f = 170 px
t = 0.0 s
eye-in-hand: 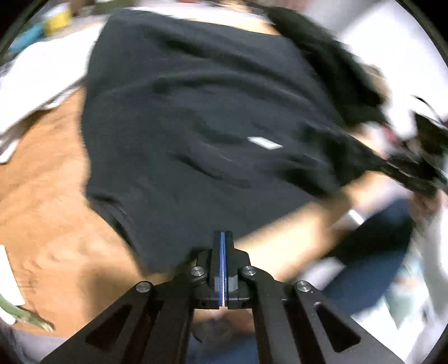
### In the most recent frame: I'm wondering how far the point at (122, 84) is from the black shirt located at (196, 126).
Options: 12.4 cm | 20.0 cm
12.4 cm

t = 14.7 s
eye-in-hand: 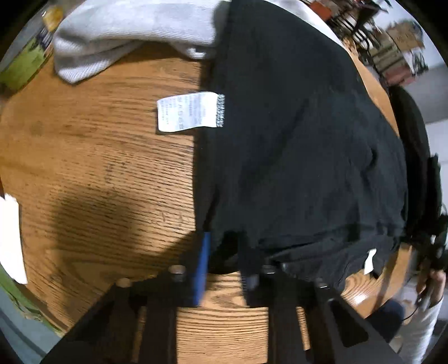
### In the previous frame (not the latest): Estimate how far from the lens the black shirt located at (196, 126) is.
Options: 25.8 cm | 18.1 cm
18.1 cm

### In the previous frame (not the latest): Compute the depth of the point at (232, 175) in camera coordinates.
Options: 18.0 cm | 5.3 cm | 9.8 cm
18.0 cm

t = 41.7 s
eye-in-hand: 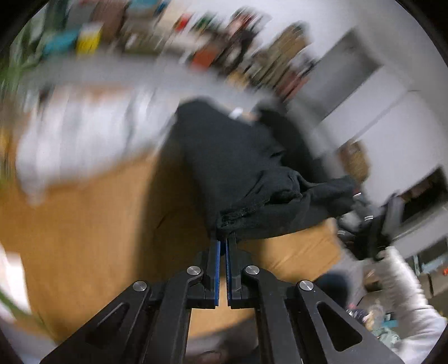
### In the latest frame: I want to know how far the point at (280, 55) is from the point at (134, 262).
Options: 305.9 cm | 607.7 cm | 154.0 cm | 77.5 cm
305.9 cm

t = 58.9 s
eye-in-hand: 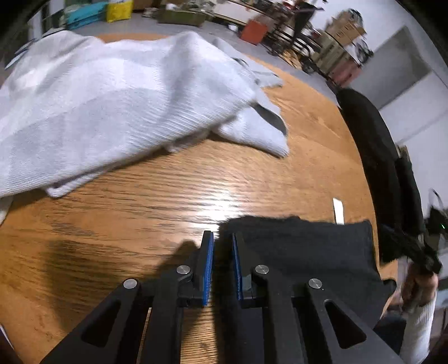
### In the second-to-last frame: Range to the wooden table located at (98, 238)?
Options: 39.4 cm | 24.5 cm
24.5 cm

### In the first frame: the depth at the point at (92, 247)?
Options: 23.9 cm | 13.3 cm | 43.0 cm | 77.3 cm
13.3 cm

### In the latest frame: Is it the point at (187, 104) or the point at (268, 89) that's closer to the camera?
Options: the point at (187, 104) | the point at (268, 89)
the point at (187, 104)

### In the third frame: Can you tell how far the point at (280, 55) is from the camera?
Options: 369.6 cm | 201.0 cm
201.0 cm

